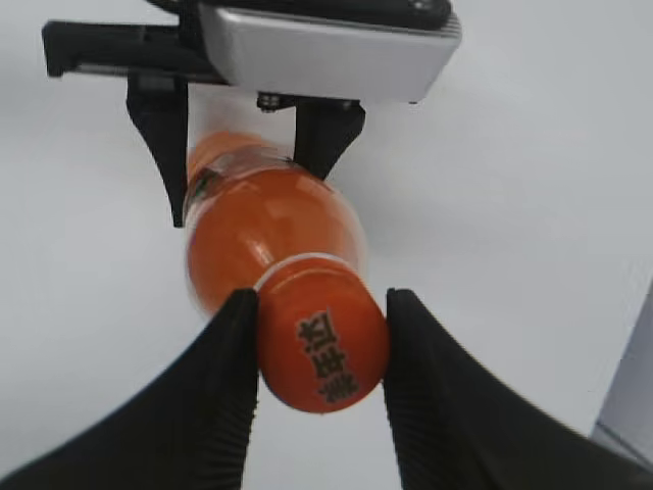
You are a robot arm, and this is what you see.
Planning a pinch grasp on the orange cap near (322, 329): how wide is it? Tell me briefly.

Around 28 mm across.

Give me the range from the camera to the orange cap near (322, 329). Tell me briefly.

About 105 mm from the camera.

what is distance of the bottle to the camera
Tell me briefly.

144 mm.

